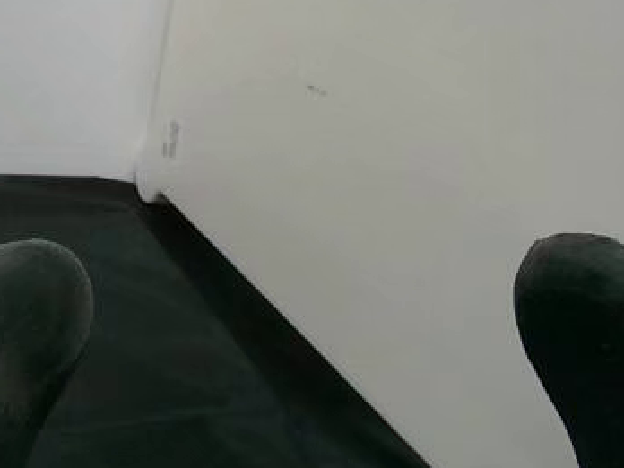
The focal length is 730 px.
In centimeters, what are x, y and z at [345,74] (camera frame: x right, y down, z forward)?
(1.7, -8.3, 38.1)

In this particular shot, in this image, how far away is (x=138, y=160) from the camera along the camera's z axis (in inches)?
21.60

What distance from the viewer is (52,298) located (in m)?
0.083

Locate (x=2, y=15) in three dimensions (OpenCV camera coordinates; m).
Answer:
(-0.203, -0.144, 0.460)

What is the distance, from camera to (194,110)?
1.690 ft

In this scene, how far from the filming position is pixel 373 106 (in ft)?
1.191

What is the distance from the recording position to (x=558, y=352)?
0.091 metres

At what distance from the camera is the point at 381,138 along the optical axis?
36.0cm

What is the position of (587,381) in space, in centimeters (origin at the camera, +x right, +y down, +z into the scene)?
(3.1, 1.7, 8.7)

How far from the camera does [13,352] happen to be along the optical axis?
71 millimetres

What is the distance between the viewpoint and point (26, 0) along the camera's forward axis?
18.23 inches

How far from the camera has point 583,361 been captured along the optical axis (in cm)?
8.7
